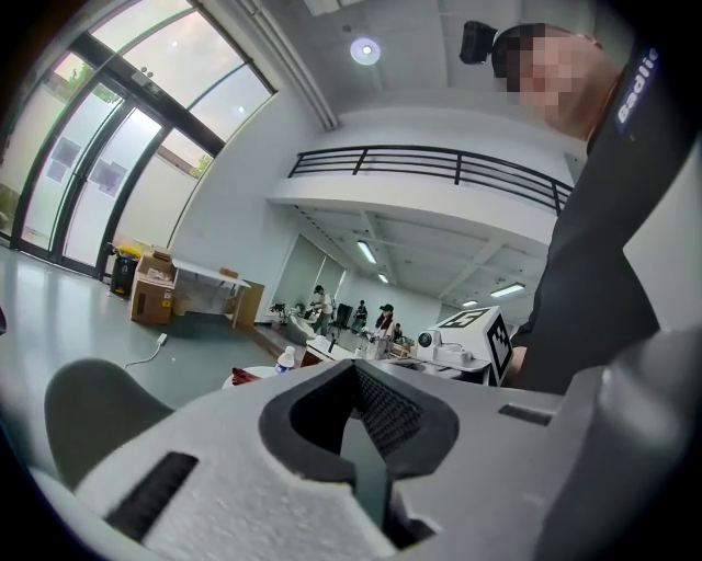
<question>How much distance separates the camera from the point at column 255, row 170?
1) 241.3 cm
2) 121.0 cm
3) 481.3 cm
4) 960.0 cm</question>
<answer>1) 241.3 cm</answer>
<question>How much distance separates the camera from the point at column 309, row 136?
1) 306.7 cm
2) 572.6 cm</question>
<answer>1) 306.7 cm</answer>
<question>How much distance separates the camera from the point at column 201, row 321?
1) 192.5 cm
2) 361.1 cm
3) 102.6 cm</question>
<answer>1) 192.5 cm</answer>
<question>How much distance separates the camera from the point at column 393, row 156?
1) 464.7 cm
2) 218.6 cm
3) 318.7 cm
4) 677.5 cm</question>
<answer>2) 218.6 cm</answer>
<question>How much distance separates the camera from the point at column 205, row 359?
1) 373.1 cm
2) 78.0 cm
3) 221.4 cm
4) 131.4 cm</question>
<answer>4) 131.4 cm</answer>
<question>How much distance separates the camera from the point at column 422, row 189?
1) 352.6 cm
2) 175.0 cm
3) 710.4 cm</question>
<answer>2) 175.0 cm</answer>
